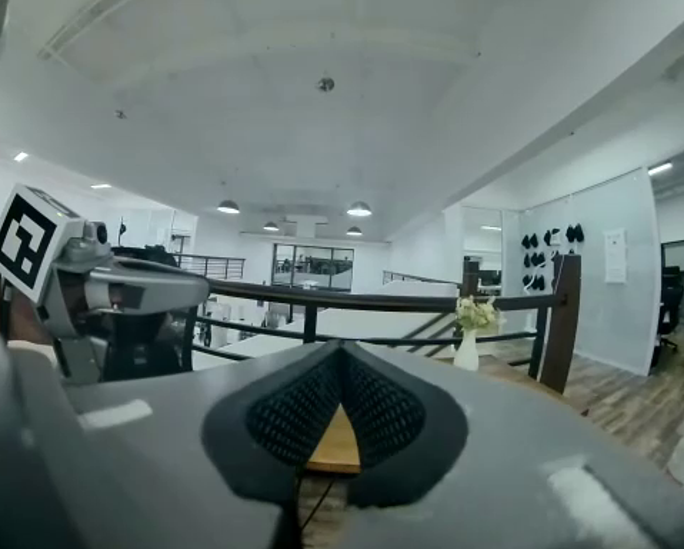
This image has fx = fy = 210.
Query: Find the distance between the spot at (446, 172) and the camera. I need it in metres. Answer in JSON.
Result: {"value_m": 2.60}
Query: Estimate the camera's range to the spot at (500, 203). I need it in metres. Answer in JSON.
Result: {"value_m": 3.34}
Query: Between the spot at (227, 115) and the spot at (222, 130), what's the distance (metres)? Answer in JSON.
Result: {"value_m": 0.48}
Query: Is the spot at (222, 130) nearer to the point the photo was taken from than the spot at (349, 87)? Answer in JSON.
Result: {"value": false}
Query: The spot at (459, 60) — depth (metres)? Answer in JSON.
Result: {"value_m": 1.51}
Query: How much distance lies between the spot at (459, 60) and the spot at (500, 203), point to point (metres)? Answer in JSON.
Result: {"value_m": 2.70}
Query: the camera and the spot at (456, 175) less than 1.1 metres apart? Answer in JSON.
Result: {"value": false}
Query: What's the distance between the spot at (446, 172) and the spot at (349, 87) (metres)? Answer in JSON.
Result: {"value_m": 1.79}
